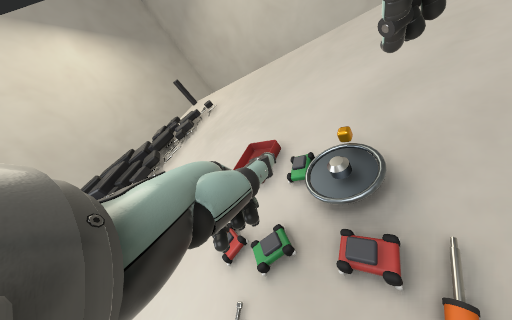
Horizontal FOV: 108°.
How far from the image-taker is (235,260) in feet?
1.201

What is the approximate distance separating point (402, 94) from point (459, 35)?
21.3cm

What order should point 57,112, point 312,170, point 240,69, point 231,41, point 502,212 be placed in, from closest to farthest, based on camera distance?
point 502,212, point 312,170, point 57,112, point 231,41, point 240,69

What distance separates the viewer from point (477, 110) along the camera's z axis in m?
0.299

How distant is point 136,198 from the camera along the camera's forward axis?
0.219 feet

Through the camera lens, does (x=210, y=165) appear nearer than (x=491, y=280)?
Yes

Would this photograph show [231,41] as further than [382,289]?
Yes

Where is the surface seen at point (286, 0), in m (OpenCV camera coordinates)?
(0.309, -1.617, 1.891)

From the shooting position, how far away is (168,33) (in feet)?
9.328

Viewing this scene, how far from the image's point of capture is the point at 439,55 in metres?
0.430

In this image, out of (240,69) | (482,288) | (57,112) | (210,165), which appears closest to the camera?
(210,165)

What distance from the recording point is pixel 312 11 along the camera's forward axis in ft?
6.127

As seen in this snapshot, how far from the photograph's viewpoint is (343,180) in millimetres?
309

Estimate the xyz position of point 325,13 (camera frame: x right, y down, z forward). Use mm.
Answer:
(684, -1441, 1835)

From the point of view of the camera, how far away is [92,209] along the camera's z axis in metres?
0.048

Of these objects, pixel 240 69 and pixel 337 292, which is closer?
pixel 337 292

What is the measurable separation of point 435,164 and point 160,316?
0.565 metres

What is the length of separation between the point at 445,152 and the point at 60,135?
293.7 cm

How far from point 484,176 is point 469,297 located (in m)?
0.151

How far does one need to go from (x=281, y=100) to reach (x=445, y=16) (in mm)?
513

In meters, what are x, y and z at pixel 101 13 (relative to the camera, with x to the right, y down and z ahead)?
(-1.897, -1.799, 2.290)

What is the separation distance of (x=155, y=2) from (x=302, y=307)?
357.7cm

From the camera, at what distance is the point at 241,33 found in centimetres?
235.2
